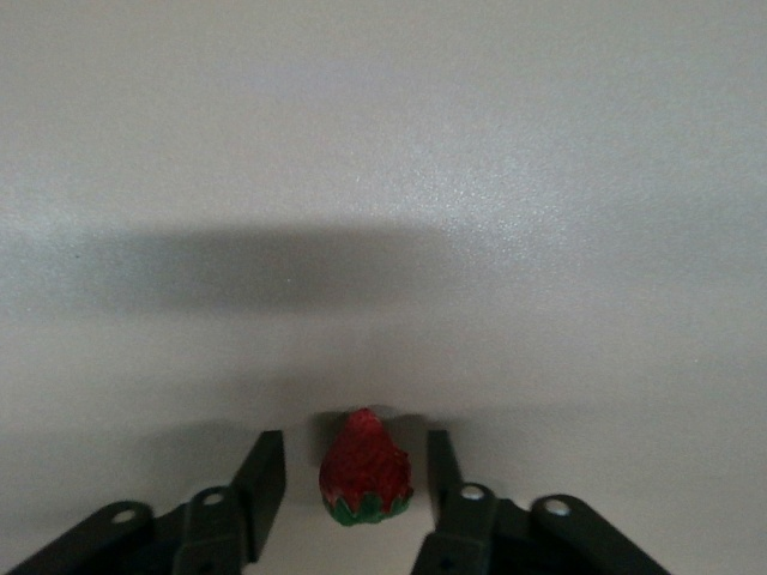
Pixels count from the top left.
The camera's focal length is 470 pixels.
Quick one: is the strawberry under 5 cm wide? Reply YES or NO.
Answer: YES
